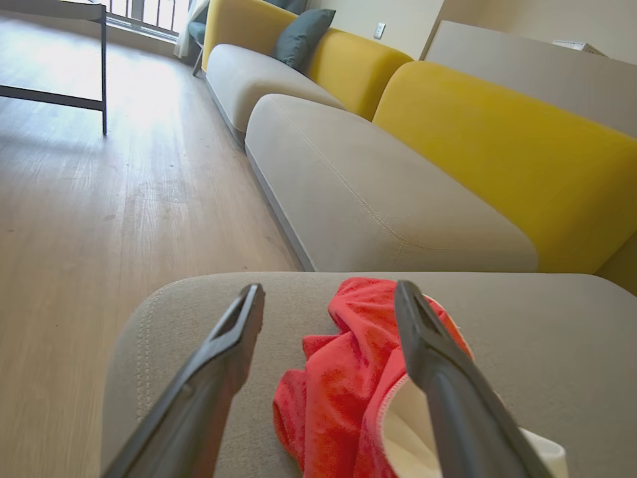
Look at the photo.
Question: Tell me the distance between the surface at 393,178 and the surface at 305,443. Report lengths in m. Round it.
Answer: 0.70 m

Question: Tell me the distance between the surface at 80,41 and the surface at 297,174. Report lengths in m. Round it.
Answer: 2.45 m

Question: Tell me the distance between the surface at 322,42 and the surface at 538,62. Report lengths in m. Round it.
Answer: 1.25 m

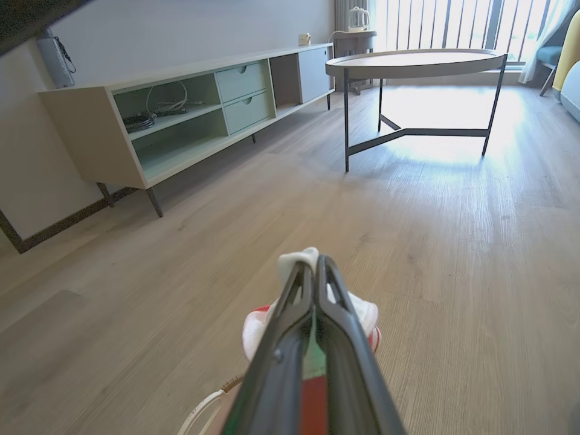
Question: Tell me the distance between the surface at 491,368 and the surface at 154,99. Report lengths in m. Round it.
Answer: 1.58 m

Question: Tell me the distance between the surface at 93,116 and the surface at 167,414. Report lengths in m. Round it.
Answer: 1.00 m

Question: Tell me the distance between the surface at 57,81 and the surface at 180,353. Report lengths in m. Round it.
Answer: 1.16 m

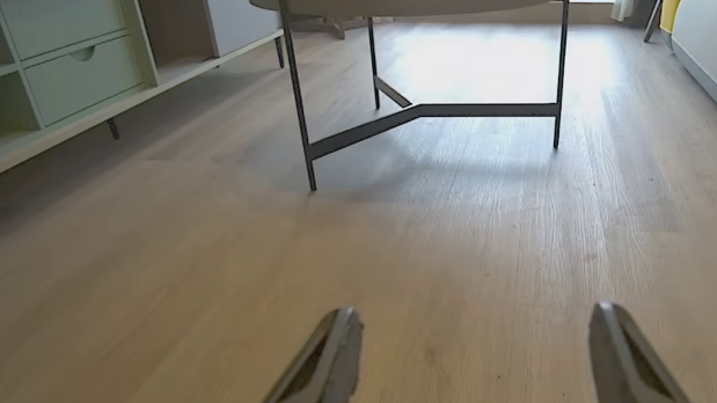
Question: Tell me the distance between the surface at 427,33 and the surface at 674,26. Report lengths in m. Round it.
Answer: 1.29 m

Question: Tell me the distance between the surface at 438,385 and the surface at 573,46. Report lengths in m. Round it.
Answer: 2.26 m

Question: Tell me the distance between the surface at 265,339 and the surface at 341,137. Report lengths in m. Round it.
Answer: 0.66 m

